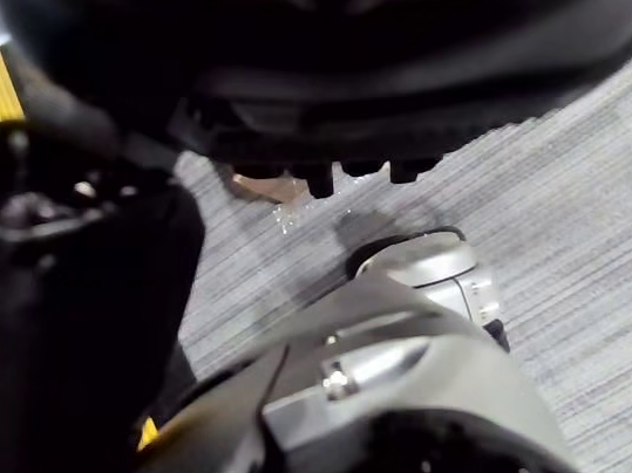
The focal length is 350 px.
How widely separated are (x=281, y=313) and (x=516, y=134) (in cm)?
50.4

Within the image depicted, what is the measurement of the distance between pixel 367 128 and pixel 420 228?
1.902ft

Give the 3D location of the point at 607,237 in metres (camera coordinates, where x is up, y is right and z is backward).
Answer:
(-0.001, 0.439, -0.554)

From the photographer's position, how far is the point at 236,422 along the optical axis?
80mm

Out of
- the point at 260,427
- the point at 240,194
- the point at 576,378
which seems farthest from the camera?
the point at 240,194

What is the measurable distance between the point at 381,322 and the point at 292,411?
0.164ft

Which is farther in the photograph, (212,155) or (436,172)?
(436,172)

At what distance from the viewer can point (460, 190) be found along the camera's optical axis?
60.4cm

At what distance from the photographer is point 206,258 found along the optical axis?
70.7cm

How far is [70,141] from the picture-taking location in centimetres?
5.0

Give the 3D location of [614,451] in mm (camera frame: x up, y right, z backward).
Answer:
(-319, 443, -538)

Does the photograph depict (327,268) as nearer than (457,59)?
No

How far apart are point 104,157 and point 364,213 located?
0.601 meters

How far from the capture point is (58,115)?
0.050 m

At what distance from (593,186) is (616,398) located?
31.8 cm

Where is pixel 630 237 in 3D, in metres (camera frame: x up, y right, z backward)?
(-0.001, 0.468, -0.548)

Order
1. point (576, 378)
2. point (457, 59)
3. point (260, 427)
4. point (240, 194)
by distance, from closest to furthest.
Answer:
1. point (457, 59)
2. point (260, 427)
3. point (576, 378)
4. point (240, 194)

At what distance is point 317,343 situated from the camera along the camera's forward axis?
118 mm

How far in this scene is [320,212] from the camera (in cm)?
66.0

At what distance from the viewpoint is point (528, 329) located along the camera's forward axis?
1.876 ft

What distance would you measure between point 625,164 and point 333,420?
67.9cm

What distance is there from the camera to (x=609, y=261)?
553 mm

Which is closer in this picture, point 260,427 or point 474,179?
point 260,427
